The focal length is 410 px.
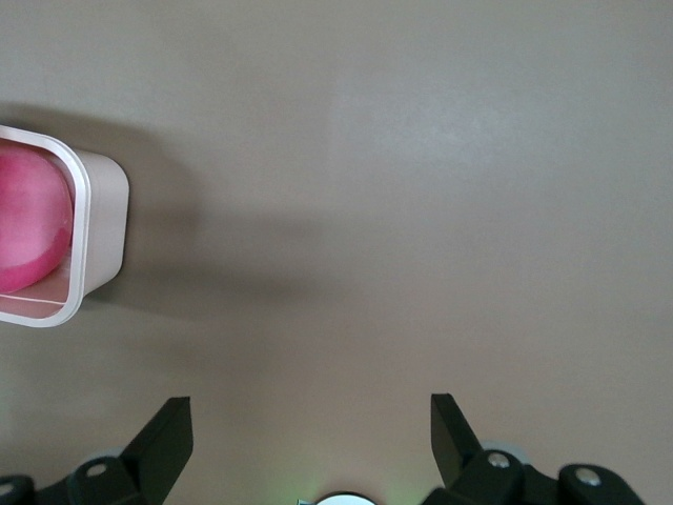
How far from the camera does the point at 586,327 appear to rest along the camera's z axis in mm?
604

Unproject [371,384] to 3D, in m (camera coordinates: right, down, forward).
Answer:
(0.052, 0.208, 0.649)

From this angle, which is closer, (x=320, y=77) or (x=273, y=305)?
(x=320, y=77)

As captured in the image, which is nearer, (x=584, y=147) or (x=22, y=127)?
(x=584, y=147)

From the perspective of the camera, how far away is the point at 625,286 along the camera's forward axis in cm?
58.7

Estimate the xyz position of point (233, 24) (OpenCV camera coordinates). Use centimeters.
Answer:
(-14.3, -31.3, 55.1)

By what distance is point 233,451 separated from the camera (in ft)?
2.274

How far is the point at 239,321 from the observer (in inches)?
25.32

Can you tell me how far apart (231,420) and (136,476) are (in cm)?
62.0

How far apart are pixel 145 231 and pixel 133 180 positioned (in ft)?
0.260

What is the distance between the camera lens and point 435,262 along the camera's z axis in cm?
60.0

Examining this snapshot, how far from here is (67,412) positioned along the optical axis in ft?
2.299

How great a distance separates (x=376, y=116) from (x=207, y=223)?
294 mm

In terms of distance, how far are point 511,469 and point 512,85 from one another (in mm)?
557

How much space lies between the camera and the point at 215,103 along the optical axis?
0.576 meters

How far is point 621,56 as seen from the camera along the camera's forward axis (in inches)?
20.71

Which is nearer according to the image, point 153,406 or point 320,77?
point 320,77

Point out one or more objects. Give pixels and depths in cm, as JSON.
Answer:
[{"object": "hot-pink toy", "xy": [26, 223], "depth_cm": 51.3}, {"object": "tub", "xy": [100, 225], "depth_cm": 51.9}]
